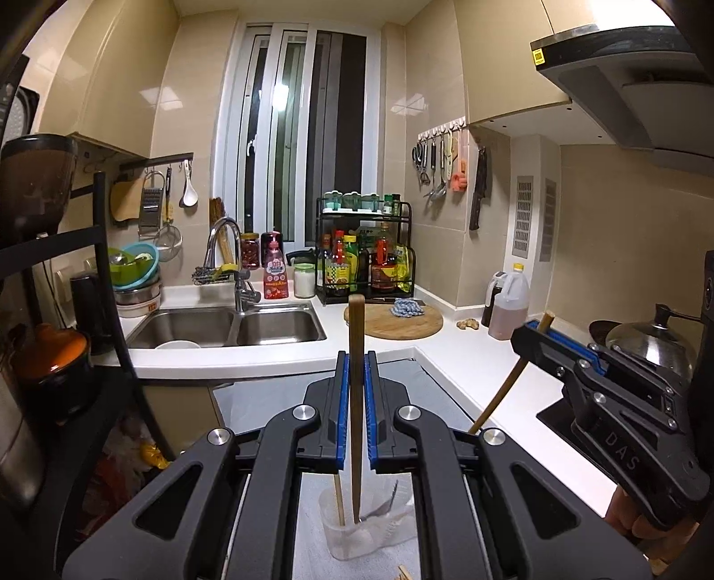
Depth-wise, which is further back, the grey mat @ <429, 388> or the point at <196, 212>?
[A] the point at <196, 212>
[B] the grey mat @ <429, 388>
[A]
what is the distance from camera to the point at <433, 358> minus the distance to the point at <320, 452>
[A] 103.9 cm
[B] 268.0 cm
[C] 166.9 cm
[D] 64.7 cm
[D]
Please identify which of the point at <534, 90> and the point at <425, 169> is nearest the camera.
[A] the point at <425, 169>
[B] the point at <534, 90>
[B]
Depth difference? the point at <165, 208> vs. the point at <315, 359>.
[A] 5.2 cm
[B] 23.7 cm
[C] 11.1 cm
[B]
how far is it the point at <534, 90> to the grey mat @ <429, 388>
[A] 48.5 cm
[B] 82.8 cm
[B]
